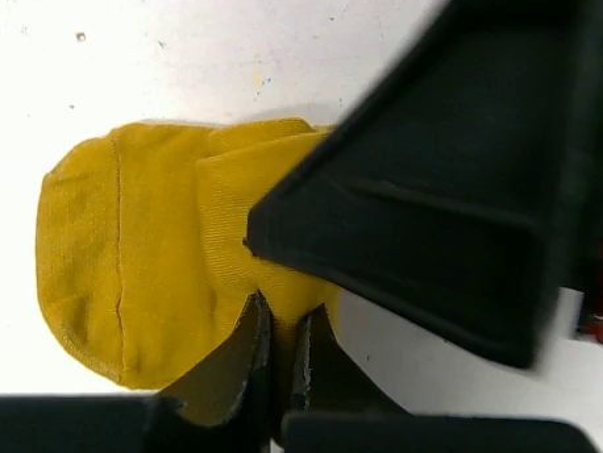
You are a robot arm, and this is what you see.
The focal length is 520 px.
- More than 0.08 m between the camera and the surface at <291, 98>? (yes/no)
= yes
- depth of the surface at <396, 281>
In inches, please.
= 4.2
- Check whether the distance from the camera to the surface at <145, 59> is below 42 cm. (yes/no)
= yes
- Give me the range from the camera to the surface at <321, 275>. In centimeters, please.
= 11.8
